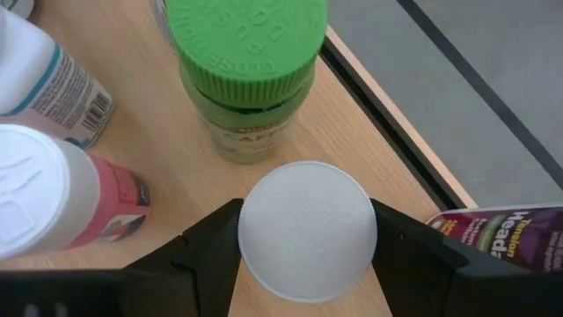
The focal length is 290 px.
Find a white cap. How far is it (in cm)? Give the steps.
Location: (49, 180)
Endpoints: (50, 137), (50, 250)
Size in the image = 250 − 137 = 113 px
Physical size ≈ 3.3 cm
Depth = focal length × physical size / size in the image = 290 × 3.3 / 113 = 8.5 cm
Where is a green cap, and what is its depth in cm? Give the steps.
Location: (249, 40)
Endpoints: (179, 54), (316, 54)
Size in the image = 316 − 179 = 137 px
Physical size ≈ 3.6 cm
Depth = focal length × physical size / size in the image = 290 × 3.6 / 137 = 7.6 cm
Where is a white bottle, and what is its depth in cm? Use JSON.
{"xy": [55, 100], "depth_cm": 11.7}
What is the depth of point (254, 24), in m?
0.074
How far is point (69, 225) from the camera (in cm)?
8.3
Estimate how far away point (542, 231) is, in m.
0.097
